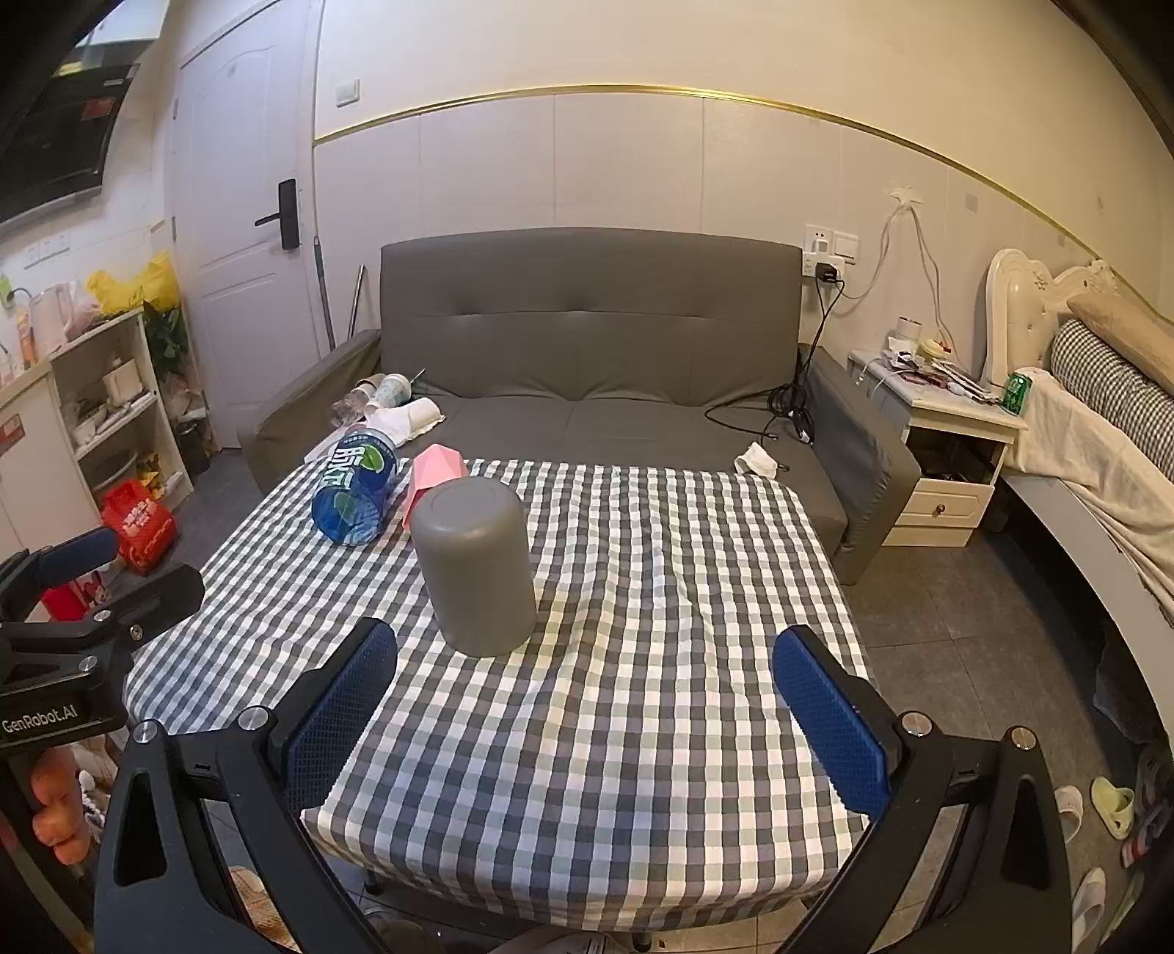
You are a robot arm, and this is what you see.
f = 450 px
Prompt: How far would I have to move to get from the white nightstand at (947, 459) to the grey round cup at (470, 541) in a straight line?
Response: About 152.1 centimeters apart.

